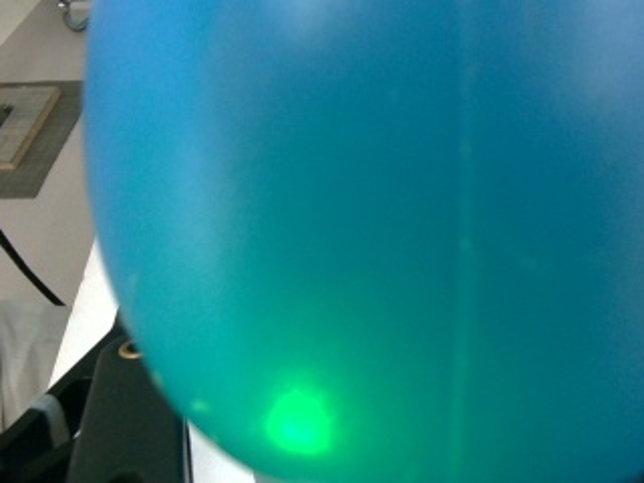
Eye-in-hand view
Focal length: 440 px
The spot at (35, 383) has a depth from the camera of thirty-seven centimetres.
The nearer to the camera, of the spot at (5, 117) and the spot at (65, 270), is the spot at (65, 270).
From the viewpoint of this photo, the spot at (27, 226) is one hundred twenty centimetres away.
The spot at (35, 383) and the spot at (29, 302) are ten centimetres apart.
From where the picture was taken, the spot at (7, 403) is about thirty-six centimetres away.
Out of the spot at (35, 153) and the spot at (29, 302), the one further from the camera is the spot at (35, 153).
